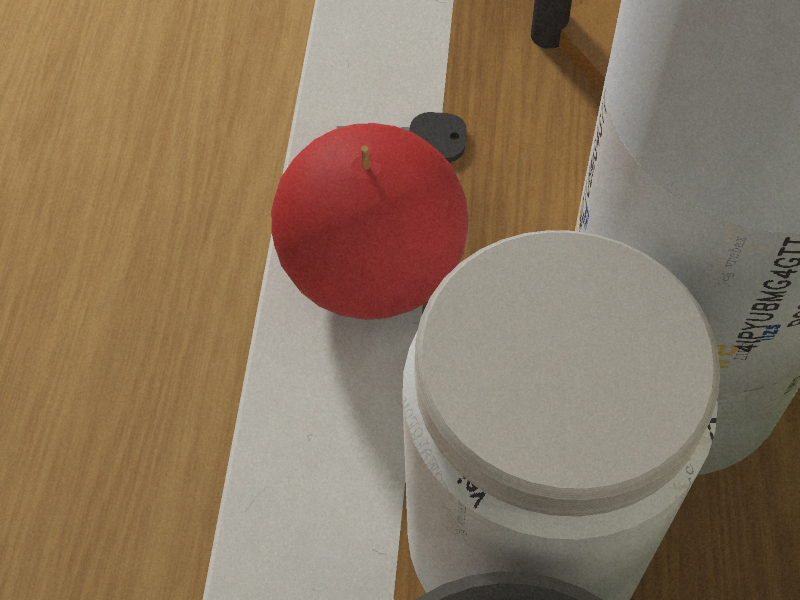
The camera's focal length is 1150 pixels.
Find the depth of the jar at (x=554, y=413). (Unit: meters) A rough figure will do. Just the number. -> 0.27
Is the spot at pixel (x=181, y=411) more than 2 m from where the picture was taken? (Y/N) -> N.
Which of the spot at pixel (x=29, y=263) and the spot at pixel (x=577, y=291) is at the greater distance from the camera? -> spot at pixel (x=29, y=263)
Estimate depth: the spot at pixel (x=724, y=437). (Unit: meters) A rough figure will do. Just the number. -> 0.38
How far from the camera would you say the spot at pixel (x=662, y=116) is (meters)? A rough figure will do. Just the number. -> 0.27
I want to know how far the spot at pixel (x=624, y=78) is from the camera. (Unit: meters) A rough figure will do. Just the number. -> 0.28
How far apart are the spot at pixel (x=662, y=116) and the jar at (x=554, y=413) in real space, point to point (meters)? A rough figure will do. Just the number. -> 0.07
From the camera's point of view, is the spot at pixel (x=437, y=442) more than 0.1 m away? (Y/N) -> Y.
